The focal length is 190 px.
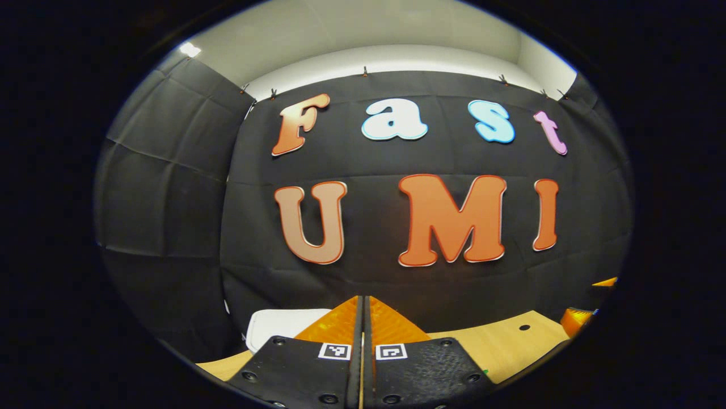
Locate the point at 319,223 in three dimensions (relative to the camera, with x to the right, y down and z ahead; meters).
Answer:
(-0.163, 0.066, 0.676)

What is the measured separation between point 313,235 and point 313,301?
313 millimetres

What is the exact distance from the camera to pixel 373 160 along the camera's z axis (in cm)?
65.3

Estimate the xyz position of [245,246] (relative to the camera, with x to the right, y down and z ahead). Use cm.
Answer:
(-57.2, 21.5, 74.3)

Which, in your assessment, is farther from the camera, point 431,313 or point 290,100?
point 290,100

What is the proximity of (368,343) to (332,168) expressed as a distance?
27.08 inches

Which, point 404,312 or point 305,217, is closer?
point 404,312

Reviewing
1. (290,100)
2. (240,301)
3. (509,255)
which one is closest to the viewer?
(509,255)

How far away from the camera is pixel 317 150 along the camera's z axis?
2.434ft

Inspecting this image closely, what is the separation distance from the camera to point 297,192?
699 millimetres

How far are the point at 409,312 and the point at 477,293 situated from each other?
0.258 meters

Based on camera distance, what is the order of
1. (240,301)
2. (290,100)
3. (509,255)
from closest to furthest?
(509,255) → (240,301) → (290,100)

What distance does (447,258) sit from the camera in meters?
0.523

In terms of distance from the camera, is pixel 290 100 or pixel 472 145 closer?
pixel 472 145

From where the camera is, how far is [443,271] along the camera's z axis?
1.717ft

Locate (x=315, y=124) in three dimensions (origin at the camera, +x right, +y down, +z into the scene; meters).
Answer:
(-0.231, -0.468, 0.792)

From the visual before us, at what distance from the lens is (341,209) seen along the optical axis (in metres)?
0.642

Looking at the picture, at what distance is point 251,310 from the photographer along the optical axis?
0.692 meters

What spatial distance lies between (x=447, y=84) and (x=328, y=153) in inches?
28.38

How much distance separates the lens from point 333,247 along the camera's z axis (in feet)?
2.074

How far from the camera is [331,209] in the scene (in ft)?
2.103

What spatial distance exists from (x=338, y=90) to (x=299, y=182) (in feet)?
2.120

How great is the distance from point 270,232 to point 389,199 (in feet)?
1.818
